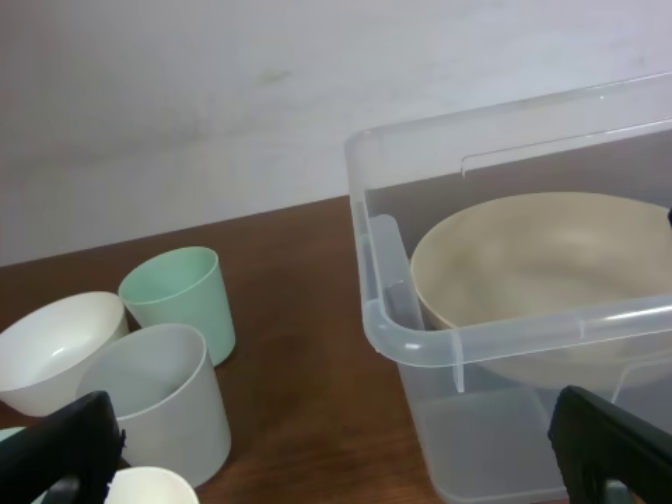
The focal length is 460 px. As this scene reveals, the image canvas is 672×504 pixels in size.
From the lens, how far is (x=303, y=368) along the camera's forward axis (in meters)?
0.351

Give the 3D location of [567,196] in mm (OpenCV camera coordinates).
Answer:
(191, -46, 371)

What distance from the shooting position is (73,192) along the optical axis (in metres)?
0.598

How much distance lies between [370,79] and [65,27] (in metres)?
0.354

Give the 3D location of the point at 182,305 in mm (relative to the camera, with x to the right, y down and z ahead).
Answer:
(-109, 38, 324)

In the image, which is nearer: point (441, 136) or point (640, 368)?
point (640, 368)

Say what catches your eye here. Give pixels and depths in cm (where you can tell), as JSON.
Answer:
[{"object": "white bowl", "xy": [49, 352], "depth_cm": 41.1}, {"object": "container", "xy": [384, 273]}, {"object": "large cream bowl", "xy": [563, 266], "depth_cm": 36.1}, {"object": "green cup", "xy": [181, 297], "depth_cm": 32.1}, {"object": "pale grey cup", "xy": [164, 399]}]

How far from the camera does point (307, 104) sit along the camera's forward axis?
1.854ft

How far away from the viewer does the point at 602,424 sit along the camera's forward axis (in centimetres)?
7.8

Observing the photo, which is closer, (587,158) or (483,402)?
(483,402)

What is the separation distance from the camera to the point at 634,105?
370mm

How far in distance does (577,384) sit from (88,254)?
619mm

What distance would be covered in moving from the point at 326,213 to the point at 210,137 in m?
0.175

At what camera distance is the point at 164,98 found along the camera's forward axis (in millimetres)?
552

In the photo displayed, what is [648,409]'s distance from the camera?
0.645ft

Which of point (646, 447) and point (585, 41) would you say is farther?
point (585, 41)

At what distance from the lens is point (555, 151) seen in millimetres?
386

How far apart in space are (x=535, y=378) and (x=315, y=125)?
0.465 meters
